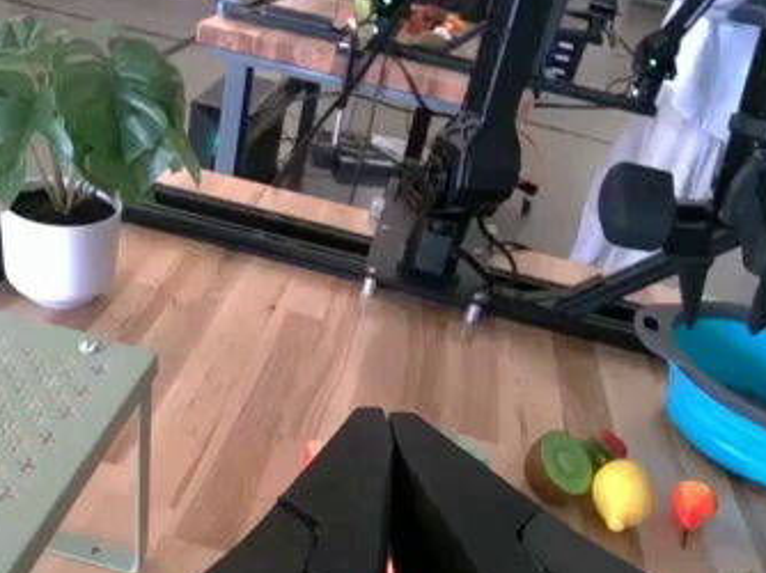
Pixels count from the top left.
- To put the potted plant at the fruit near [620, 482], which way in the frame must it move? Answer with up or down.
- Down.
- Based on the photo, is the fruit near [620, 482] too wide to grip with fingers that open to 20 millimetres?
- Yes.
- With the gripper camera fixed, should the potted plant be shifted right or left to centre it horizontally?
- Right.
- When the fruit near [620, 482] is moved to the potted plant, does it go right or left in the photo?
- Left.
